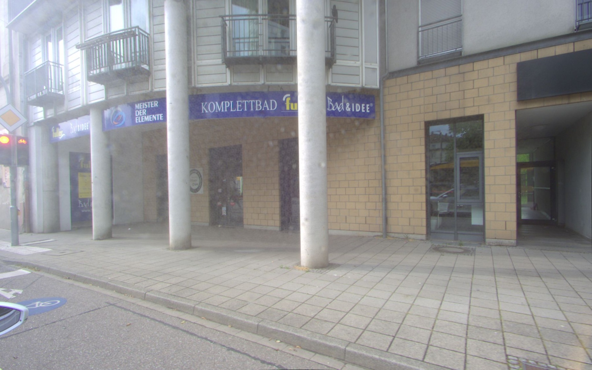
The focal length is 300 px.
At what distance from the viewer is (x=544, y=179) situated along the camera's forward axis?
13173 millimetres

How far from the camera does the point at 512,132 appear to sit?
6.78m

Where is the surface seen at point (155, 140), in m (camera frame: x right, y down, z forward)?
(-6.37, -2.20, 13.73)

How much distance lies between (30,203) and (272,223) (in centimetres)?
905

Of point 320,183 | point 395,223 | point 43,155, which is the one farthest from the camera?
point 43,155

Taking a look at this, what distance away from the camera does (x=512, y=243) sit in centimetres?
680

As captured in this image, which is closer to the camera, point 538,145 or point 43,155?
point 43,155

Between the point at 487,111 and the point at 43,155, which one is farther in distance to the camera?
the point at 43,155

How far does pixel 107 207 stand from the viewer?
368 inches

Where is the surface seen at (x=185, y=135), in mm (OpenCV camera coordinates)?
(-2690, -1270, 7314)

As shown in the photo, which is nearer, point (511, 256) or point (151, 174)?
point (511, 256)

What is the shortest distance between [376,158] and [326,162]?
353 centimetres

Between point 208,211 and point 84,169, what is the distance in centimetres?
540

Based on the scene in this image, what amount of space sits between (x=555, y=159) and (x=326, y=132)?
990 centimetres

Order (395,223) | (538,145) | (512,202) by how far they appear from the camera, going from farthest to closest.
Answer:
1. (538,145)
2. (395,223)
3. (512,202)

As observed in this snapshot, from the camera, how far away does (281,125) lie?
10.1 meters

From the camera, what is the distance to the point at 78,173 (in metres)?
12.1

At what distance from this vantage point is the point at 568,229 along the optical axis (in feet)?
30.3

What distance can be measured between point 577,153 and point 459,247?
467cm

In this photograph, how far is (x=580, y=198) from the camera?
8041mm

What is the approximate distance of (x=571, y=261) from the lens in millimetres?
5613

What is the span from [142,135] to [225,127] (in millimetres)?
5384

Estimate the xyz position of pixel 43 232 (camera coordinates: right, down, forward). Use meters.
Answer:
(-9.09, 1.47, 10.88)
